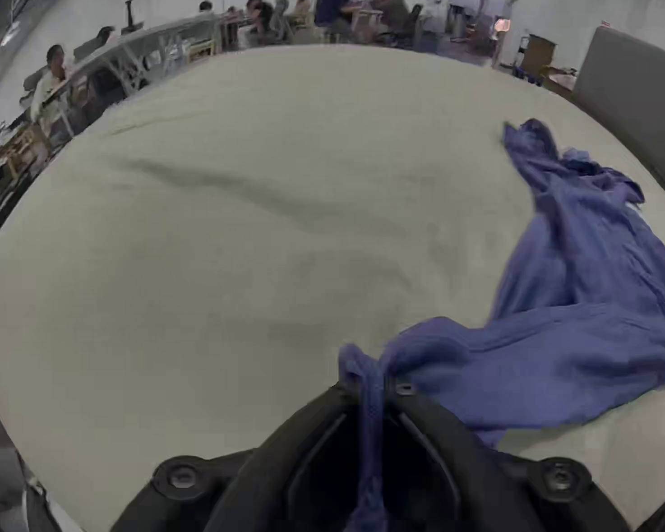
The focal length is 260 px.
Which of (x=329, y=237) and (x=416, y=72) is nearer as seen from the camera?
(x=329, y=237)

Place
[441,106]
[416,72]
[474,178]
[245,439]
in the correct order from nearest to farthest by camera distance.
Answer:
[245,439], [474,178], [441,106], [416,72]

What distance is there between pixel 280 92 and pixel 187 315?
17.08 inches

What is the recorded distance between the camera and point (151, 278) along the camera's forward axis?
0.180 m

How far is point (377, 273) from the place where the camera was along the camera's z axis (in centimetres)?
17.8

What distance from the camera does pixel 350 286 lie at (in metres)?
0.172

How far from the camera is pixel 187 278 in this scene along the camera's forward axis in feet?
0.585

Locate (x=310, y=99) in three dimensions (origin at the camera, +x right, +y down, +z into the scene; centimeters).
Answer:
(-4.6, -27.9, 37.5)

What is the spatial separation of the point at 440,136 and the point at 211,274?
31.5cm

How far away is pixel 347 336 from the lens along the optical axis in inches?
6.12

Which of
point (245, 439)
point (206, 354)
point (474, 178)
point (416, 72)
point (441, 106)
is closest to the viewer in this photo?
point (245, 439)

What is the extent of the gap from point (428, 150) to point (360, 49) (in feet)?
2.925

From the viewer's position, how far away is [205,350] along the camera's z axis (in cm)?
15.0

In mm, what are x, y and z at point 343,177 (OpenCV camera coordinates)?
(9, -85, 239)

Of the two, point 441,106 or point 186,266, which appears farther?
point 441,106

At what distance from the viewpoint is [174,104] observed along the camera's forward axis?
0.437 meters

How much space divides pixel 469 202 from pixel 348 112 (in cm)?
23.1

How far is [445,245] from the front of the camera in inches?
7.66

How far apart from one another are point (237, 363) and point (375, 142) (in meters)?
0.270

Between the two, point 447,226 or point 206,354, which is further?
point 447,226

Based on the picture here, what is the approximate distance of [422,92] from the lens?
42.2 centimetres

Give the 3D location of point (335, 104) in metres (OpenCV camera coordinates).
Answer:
(-0.002, -0.254, 0.356)

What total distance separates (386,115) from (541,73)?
532.1 cm
